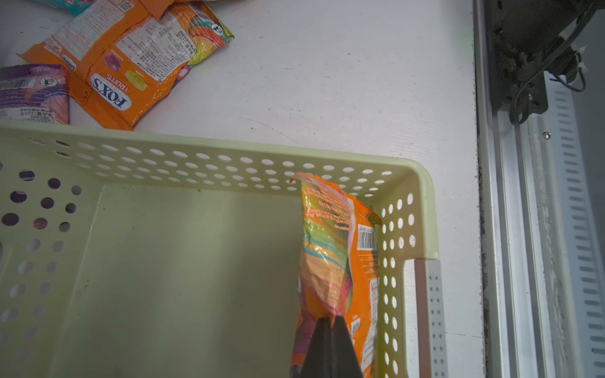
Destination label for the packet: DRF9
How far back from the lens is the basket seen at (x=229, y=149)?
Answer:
0.144 m
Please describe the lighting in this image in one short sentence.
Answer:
The lighting is rather dim and subdued, although the main objects remain discernible.
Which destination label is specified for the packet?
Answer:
DRF9
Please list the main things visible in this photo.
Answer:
Plastic basket, candy packets, white table, gripper, metal rail
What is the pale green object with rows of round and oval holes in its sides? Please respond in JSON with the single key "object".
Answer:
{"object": "plastic basket"}
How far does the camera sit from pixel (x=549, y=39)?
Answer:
0.226 m
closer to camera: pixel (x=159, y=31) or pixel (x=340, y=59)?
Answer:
pixel (x=159, y=31)
